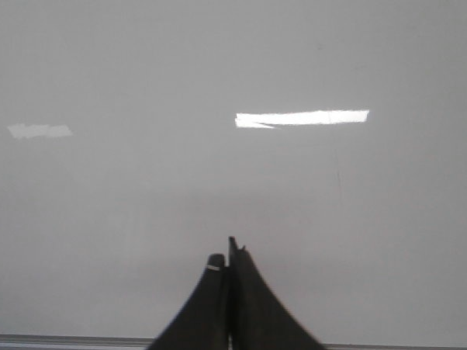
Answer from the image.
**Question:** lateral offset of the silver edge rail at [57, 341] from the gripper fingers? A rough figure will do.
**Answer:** 17 cm left

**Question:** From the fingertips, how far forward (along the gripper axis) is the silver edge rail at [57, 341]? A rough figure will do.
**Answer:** about 20 cm

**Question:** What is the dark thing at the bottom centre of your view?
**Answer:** Your gripper's fingers

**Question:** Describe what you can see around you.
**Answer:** A plain, pale grey-white surface fills nearly the whole view, with a bright reflection of light on it and a fainter one off to the left. A dark, pointed gripper reaches in from the bottom. A thin metallic-looking strip runs along the bottom edge, and no loose objects are on the surface.

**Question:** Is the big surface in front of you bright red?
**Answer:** No, the surface is a pale grey-white.

